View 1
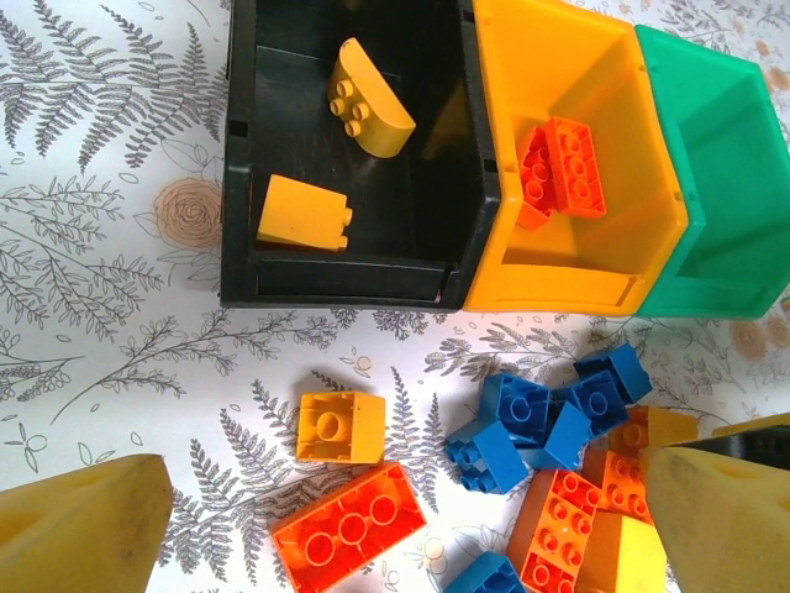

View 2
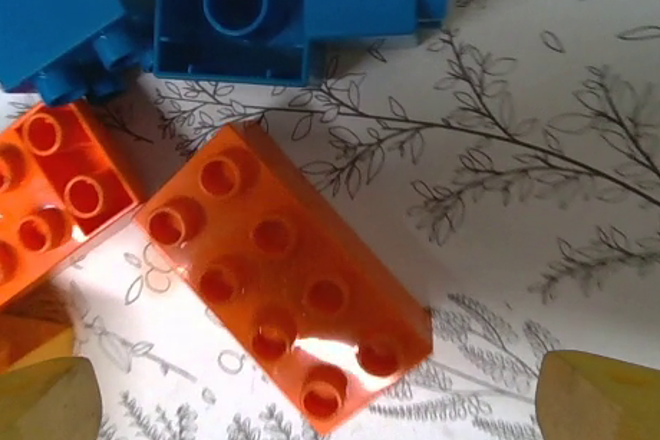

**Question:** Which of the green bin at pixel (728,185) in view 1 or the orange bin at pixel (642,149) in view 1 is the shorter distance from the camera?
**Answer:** orange bin

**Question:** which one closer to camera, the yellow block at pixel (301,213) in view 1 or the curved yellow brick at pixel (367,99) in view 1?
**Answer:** yellow block

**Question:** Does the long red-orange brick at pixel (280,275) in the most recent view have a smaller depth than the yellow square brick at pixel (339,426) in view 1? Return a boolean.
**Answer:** True

